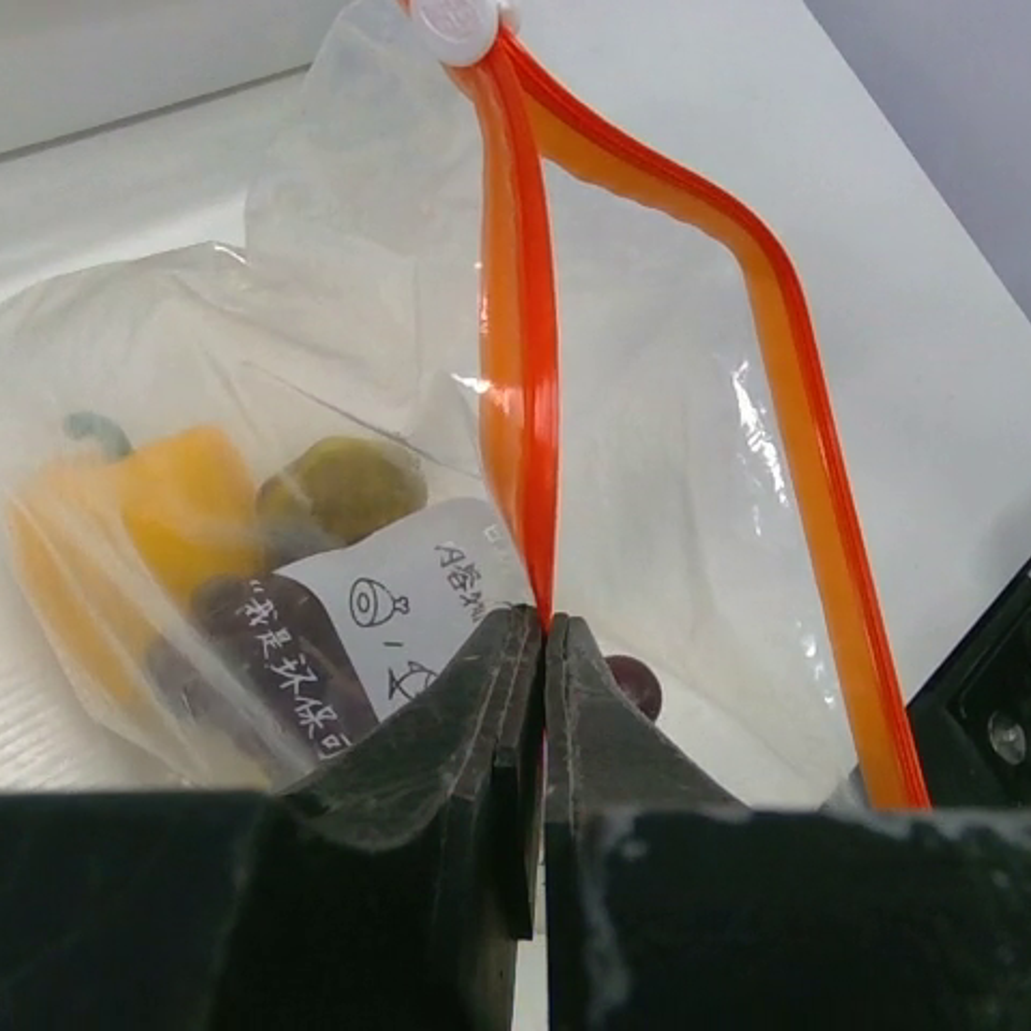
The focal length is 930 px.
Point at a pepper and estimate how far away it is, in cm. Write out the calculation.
Pixel: (129, 516)
Opposite edges: (51, 639), (218, 429)
Size in the image = sqrt((218 - 51)**2 + (639 - 429)**2) = 268 px
Real size ~ 8.7 cm
Distance from the camera = focal length * real size / size in the image = 930 * 8.7 / 268 = 30.2 cm
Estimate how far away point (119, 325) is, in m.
0.343
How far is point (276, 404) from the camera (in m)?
0.338
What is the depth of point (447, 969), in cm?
6.2
